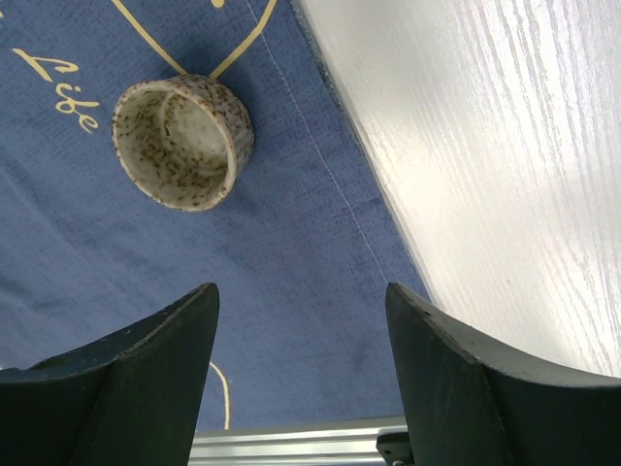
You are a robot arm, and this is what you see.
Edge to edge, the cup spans 3.0 inches.
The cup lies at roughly 9.3 inches from the camera.
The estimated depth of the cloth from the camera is 9.9 inches.
